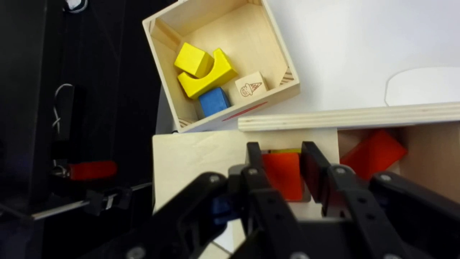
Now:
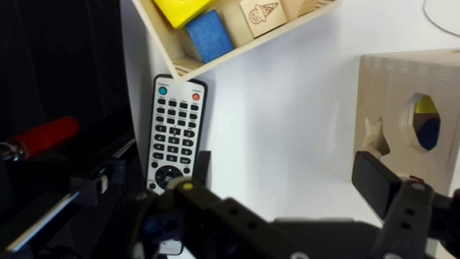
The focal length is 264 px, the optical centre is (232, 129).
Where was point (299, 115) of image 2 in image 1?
hidden
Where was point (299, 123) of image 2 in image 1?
hidden
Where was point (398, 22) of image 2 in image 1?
[369, 102]
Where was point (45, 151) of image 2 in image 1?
[84, 180]
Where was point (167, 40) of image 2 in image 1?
[181, 105]
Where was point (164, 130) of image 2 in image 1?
hidden
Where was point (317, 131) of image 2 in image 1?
hidden
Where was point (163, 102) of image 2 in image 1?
hidden
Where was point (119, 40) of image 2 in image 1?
hidden
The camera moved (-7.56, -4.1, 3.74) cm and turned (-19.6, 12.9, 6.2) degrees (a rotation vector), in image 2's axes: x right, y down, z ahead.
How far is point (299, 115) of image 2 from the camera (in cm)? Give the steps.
Same point in image 1: hidden, so can't triangulate
Estimated depth: about 27.0 cm
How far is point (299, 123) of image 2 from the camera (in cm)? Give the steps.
Same point in image 1: hidden, so can't triangulate
Estimated depth: about 27.3 cm
